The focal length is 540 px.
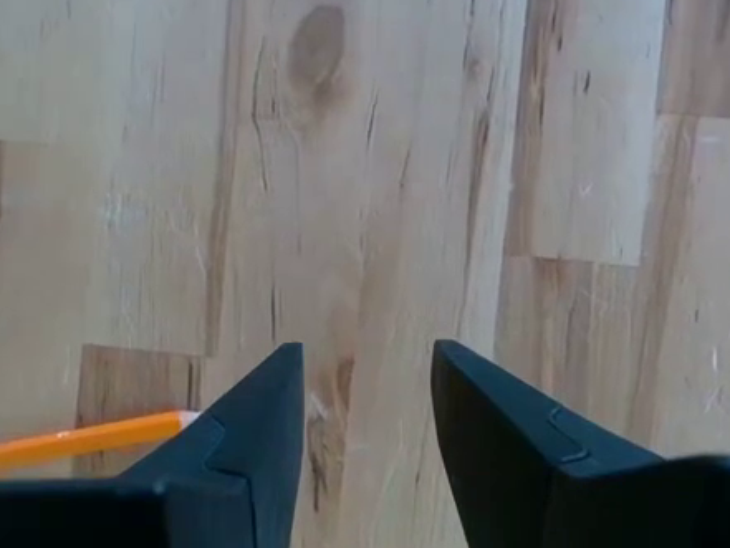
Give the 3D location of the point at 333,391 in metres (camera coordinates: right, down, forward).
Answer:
(-0.011, 0.038, 0.173)

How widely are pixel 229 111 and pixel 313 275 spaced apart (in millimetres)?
60

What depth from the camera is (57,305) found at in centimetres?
16.6

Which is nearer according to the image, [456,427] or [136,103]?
[456,427]

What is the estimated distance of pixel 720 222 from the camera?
18.4 cm

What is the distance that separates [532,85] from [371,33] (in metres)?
0.054

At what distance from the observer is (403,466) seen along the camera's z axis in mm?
175

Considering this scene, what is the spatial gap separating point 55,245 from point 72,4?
7.9 cm

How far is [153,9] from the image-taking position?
0.552ft

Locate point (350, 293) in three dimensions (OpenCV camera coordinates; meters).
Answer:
(-0.005, 0.006, 0.174)

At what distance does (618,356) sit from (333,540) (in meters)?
0.109

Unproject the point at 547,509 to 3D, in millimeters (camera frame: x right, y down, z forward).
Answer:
(21, 27, 63)

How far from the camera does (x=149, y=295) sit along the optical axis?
6.62 inches

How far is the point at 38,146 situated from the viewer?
0.165 m

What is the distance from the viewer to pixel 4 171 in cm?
16.4

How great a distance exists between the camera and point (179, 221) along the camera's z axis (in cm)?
16.9

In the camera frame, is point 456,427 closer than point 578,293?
Yes

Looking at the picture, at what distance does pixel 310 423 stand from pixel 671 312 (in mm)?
122

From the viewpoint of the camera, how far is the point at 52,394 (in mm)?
165

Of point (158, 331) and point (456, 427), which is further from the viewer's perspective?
point (158, 331)
